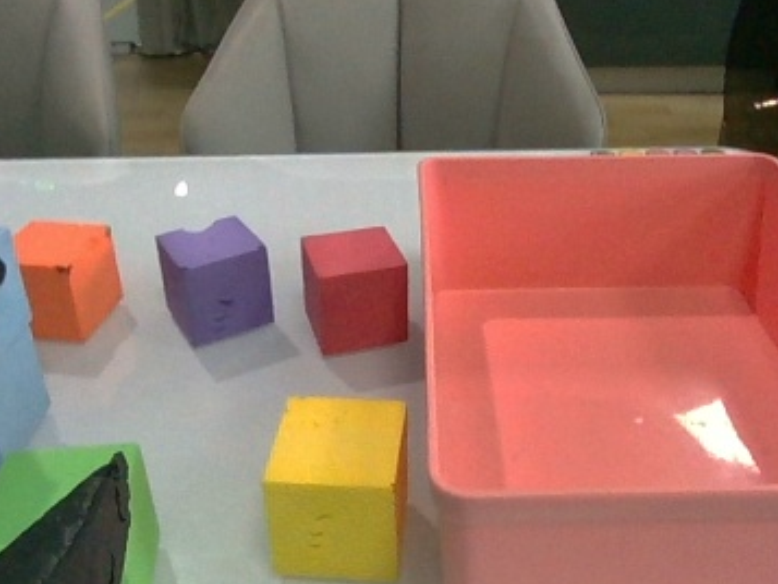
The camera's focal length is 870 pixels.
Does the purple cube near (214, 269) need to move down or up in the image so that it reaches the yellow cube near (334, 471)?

down

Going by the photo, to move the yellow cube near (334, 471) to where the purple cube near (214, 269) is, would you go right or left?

left

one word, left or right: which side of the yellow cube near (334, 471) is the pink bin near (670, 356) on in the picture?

right

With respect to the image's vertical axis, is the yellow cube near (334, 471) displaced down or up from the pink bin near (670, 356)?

down

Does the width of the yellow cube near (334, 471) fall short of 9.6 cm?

yes

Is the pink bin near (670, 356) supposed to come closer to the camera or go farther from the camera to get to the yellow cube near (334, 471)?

closer

